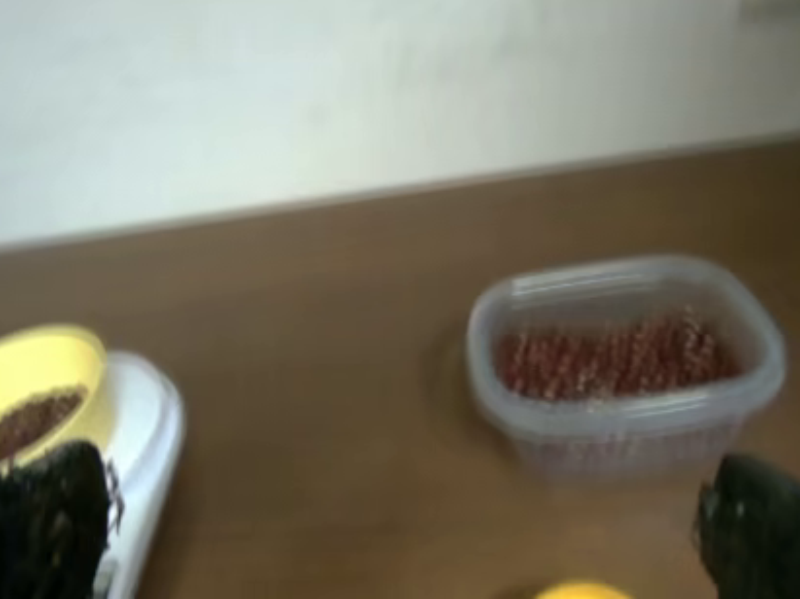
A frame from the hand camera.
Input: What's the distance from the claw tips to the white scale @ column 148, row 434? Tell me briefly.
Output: Estimated at 13.6 in.
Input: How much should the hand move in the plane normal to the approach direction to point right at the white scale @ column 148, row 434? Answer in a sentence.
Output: To center the white scale @ column 148, row 434 on the tool axis, the gripper moves 6.5 in to the left and 7.7 in down.
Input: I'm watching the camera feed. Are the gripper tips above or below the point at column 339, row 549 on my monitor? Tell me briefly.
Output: In the camera image, the gripper tips are above the point at column 339, row 549.
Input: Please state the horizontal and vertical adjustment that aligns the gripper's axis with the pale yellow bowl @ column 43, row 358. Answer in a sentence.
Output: Go 9.6 in to the left and 6.6 in down.
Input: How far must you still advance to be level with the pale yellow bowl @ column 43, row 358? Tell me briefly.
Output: 10.7 in more.
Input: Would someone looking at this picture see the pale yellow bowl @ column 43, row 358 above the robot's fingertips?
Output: Yes.
